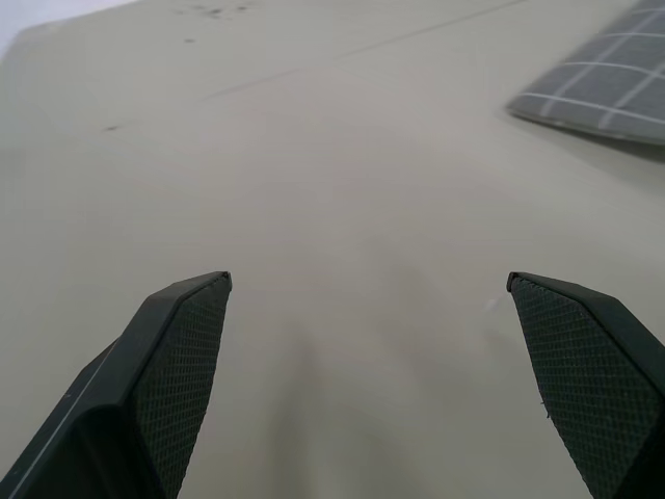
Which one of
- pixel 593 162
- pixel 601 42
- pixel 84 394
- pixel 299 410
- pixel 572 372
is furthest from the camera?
pixel 601 42

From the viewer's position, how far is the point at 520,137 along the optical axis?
220 millimetres

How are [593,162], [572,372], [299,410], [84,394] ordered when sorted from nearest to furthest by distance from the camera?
[84,394], [572,372], [299,410], [593,162]

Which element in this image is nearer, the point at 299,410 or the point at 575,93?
the point at 299,410

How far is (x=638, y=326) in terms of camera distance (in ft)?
0.219

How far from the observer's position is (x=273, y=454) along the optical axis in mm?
112

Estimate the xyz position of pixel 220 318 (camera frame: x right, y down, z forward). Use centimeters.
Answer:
(-2.6, 1.6, 9.8)

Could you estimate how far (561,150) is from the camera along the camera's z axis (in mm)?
207

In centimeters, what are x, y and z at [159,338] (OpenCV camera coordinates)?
(-2.7, 1.4, 6.5)

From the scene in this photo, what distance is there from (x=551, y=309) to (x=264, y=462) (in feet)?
0.268

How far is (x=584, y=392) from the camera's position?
7.3 cm

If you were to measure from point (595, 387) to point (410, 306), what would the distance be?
0.077 m

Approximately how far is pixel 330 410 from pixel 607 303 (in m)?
0.079

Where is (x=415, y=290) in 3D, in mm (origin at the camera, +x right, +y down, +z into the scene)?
(30, 14, 150)

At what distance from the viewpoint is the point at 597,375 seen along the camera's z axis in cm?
6.9

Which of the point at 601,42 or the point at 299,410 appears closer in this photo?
the point at 299,410

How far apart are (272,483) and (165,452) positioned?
0.174 ft

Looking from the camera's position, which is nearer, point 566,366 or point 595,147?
point 566,366

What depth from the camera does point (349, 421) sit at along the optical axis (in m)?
0.117

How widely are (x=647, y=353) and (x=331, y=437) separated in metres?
0.080

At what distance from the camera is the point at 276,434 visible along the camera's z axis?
11.6 centimetres

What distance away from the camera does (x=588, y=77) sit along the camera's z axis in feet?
0.753

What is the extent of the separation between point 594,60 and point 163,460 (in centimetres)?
29.2
